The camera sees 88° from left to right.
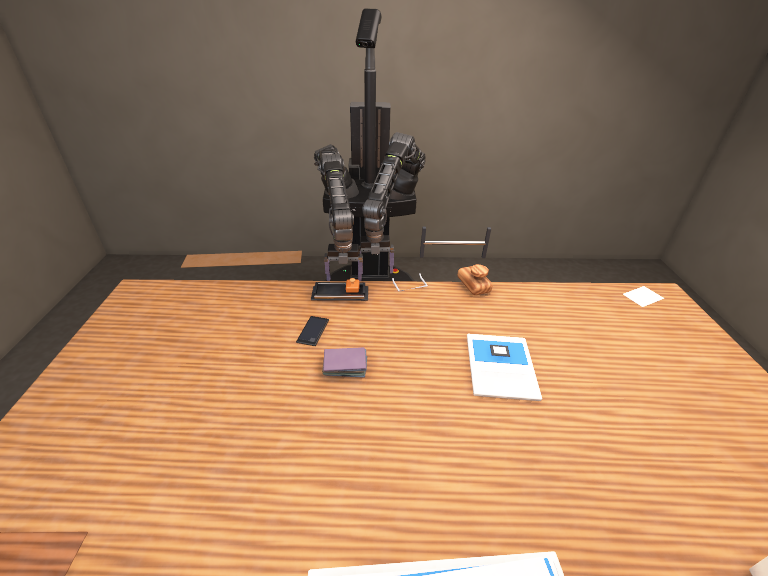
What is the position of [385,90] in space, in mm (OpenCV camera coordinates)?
(9, -1212, 2458)

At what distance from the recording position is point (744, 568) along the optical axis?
0.847m

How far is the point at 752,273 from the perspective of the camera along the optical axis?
8.075ft

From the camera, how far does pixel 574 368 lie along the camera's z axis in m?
1.288

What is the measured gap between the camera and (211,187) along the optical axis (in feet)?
9.211

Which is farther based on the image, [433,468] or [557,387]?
[557,387]

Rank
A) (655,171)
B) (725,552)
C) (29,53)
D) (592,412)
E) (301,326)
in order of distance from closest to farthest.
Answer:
(725,552)
(592,412)
(301,326)
(29,53)
(655,171)

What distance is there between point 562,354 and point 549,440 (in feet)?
1.160

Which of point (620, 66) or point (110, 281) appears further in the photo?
point (110, 281)

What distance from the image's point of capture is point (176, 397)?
3.814 feet

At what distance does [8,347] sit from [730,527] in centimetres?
323.4

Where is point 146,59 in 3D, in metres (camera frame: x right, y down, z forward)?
(-1.384, -1.332, 2.334)

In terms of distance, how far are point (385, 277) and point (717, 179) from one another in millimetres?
2359

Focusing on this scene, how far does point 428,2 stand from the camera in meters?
2.198

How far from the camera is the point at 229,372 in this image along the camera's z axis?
1242mm

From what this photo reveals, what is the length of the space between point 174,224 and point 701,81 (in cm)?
363.3

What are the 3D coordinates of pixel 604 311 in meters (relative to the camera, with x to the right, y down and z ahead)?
(0.839, 0.089, 1.524)

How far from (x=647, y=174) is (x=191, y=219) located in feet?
10.779

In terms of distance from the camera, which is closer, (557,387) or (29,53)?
(557,387)

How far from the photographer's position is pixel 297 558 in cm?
84.3

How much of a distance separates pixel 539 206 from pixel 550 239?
1.043 ft

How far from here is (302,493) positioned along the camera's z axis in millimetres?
951

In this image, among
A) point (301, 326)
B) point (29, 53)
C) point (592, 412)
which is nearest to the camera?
point (592, 412)
